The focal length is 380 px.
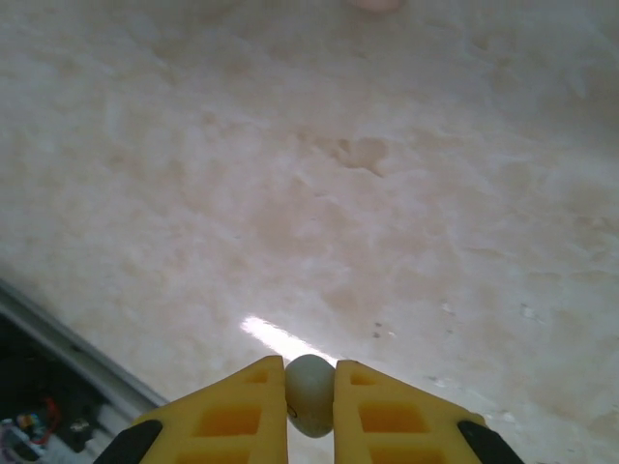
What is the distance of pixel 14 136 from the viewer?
44.7cm

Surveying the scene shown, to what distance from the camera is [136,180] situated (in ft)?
1.232

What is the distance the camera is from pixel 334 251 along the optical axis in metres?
0.300

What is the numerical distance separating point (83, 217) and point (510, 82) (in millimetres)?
414

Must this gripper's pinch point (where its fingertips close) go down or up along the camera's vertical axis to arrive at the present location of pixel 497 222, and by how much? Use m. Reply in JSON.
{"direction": "up", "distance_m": 0.044}

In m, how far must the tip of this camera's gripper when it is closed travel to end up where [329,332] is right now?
0.212

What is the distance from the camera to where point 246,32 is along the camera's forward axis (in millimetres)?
329

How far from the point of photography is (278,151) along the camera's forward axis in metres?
0.318

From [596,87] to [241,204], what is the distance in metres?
0.265

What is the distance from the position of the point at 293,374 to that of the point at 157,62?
0.372 metres

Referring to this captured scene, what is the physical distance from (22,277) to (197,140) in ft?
0.940

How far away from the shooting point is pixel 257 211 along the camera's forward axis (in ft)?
1.066

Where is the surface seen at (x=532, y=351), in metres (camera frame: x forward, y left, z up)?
(0.249, -0.147, -0.076)

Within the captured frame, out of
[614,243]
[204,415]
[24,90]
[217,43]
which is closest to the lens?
[204,415]

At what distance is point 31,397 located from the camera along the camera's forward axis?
1.309ft

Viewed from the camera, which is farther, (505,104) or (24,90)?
(24,90)

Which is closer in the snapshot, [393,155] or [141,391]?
[393,155]

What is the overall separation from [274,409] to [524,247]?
23.7cm

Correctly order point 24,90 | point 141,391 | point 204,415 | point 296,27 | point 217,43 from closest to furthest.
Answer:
point 204,415 → point 296,27 → point 217,43 → point 141,391 → point 24,90

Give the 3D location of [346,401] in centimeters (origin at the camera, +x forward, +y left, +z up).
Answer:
(7.0, -0.7, -3.1)

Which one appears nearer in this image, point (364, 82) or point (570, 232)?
point (570, 232)

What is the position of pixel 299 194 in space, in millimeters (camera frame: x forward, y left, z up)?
(311, 8, 34)

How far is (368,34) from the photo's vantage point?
28.9 cm

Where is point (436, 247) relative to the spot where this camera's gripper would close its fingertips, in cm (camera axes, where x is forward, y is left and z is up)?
(17.8, -9.0, 2.7)

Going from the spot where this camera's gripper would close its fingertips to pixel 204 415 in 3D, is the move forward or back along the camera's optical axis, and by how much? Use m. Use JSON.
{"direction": "back", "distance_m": 0.026}

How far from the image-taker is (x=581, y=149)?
0.239 metres

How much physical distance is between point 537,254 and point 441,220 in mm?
64
